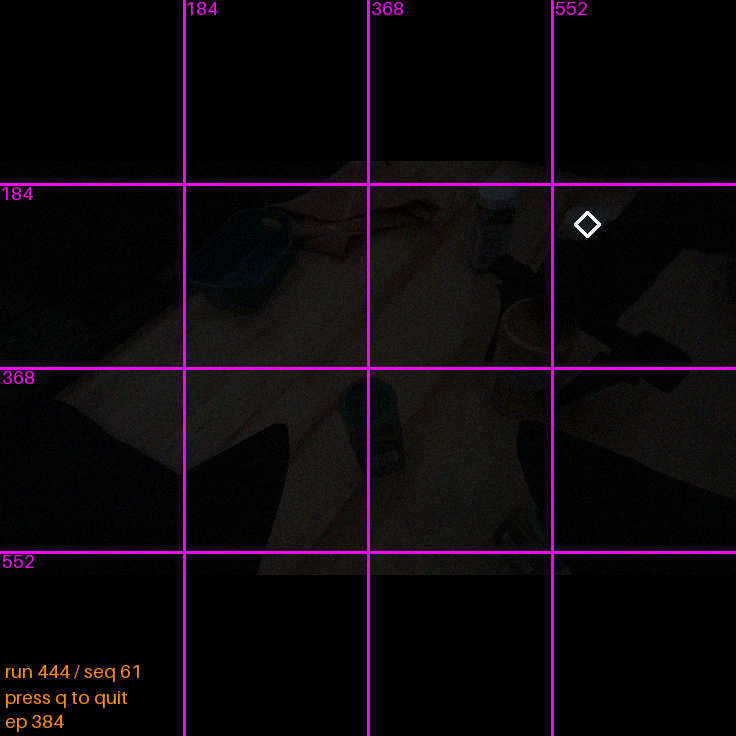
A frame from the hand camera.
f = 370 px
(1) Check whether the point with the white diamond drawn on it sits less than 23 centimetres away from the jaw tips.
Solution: No
